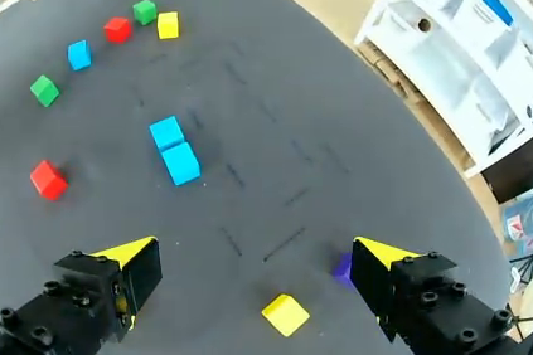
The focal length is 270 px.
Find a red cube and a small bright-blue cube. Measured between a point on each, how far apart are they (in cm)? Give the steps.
Red cube: at (51, 185), depth ≈ 21.9 cm
Small bright-blue cube: at (179, 157), depth ≈ 25.9 cm
Difference in the image plane ≈ 15.1 cm
Depth difference = 25.9 - 21.9 = 4.0 cm
Straight-line distance = √(difference in the image plane² + depth difference²) = √(15.1² + 4.0²) = 15.6 cm
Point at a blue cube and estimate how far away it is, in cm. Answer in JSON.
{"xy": [165, 131], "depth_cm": 27.1}
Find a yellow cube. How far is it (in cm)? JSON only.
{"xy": [286, 314], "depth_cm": 20.5}
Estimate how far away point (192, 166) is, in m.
0.26
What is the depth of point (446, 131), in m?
1.36
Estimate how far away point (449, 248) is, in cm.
28.8
